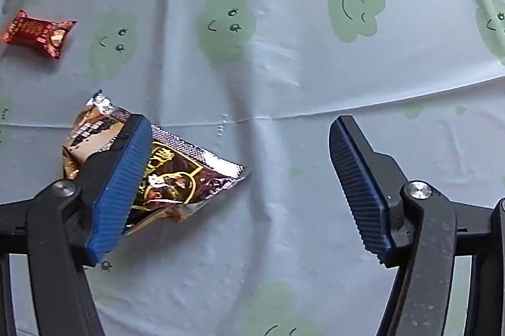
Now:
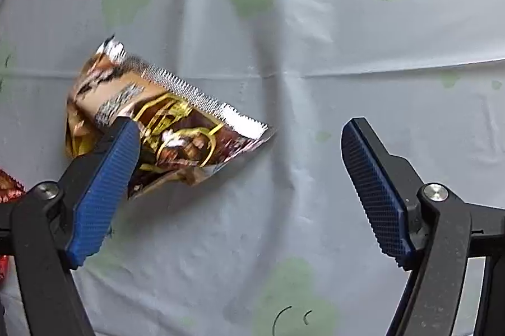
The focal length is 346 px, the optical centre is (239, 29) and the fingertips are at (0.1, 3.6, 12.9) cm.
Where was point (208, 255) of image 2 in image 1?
[198, 283]
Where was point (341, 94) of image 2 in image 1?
[309, 133]
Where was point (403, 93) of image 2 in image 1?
[368, 127]
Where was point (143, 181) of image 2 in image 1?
[134, 219]
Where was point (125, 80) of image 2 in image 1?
[114, 131]
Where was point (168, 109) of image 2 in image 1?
[154, 154]
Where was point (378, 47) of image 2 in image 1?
[343, 86]
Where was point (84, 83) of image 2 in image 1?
[77, 134]
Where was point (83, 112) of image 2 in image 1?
[77, 160]
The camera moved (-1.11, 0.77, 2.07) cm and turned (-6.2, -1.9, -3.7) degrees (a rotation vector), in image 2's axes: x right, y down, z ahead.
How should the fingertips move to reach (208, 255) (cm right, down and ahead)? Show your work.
In image 1: (198, 283)
Lens distortion: too large to triangulate
Estimated depth ≈ 15.3 cm
Right of the camera ≈ -1.6 cm
Down from the camera ≈ 11.9 cm
From the fingertips = (right, down, depth) − fingertips = (-1.6, 11.9, 15.3) − (0.1, 3.6, 12.9) = (-1.7, 8.3, 2.4) cm
Between the fingers? no
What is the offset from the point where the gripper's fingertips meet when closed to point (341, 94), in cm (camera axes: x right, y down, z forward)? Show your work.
In image 1: (309, 133)
Lens distortion: small
Corrected for the turn = (309, 133) rotated by (6.2, 1.9, 3.7) degrees = (313, 98)
Disparity in x = 313 − 341 = -28 px
Pixels from centre = 313 − 239 = 74 px
Depth = (focal length × move right − pixels from centre × move ahead) ÷ disparity = (346 × (-1.11) − 74 × 2.07) ÷ (-28) = (-384.06 − 153.18) ÷ (-28) = -537.24 ÷ (-28) = 19.2 cm
Right of the camera ≈ 5.9 cm
Down from the camera ≈ 3.8 cm
From the fingertips = (right, down, depth) − fingertips = (5.9, 3.8, 19.2) − (0.1, 3.6, 12.9) = (5.8, 0.2, 6.3) cm
Between the fingers? no
